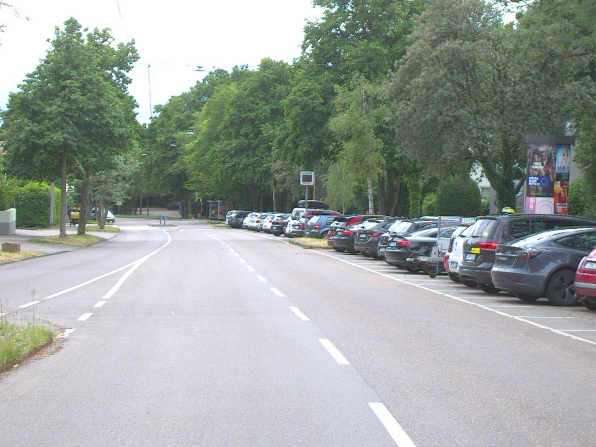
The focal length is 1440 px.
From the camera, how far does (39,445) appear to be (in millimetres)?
9176

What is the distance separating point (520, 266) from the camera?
25.7m

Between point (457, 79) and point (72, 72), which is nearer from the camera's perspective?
point (457, 79)

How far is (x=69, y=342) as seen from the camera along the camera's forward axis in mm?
16354

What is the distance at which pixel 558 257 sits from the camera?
2540 centimetres

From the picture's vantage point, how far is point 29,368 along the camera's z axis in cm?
1345

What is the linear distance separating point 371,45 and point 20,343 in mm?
61164

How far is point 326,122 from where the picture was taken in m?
74.3

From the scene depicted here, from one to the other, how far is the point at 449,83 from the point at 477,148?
9.12 feet

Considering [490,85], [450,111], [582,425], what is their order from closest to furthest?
[582,425] → [450,111] → [490,85]

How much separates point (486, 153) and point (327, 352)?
39009 mm

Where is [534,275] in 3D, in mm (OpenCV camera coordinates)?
(4178, 916, 25373)

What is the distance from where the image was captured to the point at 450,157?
171 feet

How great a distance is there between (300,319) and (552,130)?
29639 millimetres

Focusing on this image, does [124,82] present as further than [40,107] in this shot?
Yes

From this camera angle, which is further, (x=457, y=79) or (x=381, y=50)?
(x=381, y=50)

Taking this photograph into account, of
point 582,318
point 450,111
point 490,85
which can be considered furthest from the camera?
point 490,85

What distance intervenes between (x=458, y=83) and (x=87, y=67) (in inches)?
842

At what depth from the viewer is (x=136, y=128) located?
6292cm

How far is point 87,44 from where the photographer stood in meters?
62.4

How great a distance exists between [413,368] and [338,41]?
207ft

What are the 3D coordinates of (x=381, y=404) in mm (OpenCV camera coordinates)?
(659, 1417, 11317)

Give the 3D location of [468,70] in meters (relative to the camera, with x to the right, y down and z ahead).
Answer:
(5.66, -5.06, 47.60)
